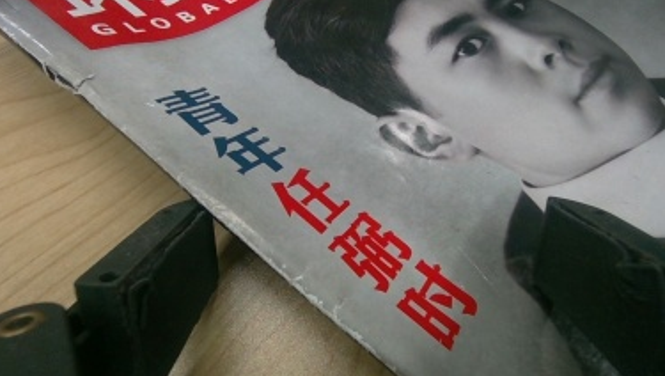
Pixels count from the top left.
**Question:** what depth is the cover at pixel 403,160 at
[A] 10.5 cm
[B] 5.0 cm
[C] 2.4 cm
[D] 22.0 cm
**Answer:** [A] 10.5 cm

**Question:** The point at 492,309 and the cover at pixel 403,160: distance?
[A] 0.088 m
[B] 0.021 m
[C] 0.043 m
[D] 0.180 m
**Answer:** [C] 0.043 m

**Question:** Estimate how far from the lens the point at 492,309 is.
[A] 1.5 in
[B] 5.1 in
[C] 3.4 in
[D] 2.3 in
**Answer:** [C] 3.4 in

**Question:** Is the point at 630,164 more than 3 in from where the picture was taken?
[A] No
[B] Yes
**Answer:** [B] Yes

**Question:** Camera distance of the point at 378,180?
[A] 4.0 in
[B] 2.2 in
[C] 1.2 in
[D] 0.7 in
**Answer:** [A] 4.0 in

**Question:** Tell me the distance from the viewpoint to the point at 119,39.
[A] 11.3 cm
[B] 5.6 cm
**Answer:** [A] 11.3 cm

